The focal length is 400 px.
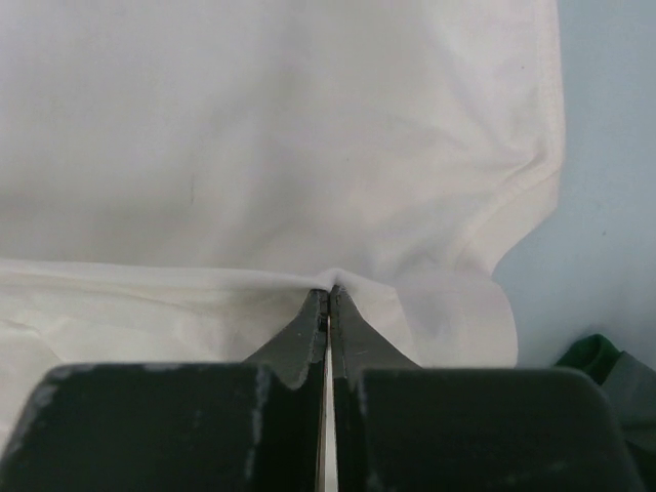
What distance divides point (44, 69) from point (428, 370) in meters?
0.19

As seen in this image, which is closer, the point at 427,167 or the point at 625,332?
the point at 427,167

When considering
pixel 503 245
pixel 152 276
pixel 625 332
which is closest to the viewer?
pixel 152 276

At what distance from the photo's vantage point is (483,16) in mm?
170

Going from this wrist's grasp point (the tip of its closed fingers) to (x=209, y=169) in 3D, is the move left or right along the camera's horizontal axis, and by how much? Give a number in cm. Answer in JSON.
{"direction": "left", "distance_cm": 5.2}

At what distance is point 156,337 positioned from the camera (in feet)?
0.56

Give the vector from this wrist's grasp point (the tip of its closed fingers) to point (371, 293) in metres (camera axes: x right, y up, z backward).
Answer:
(0.018, -0.003, -0.026)

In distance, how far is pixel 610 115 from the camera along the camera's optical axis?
198 millimetres

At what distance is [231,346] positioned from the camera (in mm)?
179

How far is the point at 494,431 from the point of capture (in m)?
0.03

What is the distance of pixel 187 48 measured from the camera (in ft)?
0.53

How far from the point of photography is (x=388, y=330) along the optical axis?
0.18 m

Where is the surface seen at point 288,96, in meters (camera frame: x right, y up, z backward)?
(-0.019, 0.064, -0.170)

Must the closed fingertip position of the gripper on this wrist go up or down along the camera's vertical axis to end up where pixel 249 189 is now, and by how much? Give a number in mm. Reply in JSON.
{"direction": "up", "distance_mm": 43}

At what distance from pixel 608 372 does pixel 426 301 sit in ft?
0.37

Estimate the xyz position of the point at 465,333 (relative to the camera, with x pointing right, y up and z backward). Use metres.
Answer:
(0.060, -0.038, -0.179)

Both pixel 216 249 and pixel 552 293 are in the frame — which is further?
pixel 552 293

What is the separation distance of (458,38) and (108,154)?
157 millimetres

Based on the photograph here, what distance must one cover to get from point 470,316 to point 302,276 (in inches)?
3.07

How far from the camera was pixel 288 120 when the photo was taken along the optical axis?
0.565 ft

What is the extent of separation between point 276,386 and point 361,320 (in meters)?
0.07

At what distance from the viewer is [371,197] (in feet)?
0.60

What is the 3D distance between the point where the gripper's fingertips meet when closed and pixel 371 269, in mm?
44

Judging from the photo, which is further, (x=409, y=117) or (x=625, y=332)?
(x=625, y=332)

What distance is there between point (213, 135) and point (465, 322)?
0.14 meters

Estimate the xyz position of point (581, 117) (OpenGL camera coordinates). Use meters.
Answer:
(0.123, 0.064, -0.195)

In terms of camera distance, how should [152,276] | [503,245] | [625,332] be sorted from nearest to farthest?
[152,276]
[503,245]
[625,332]
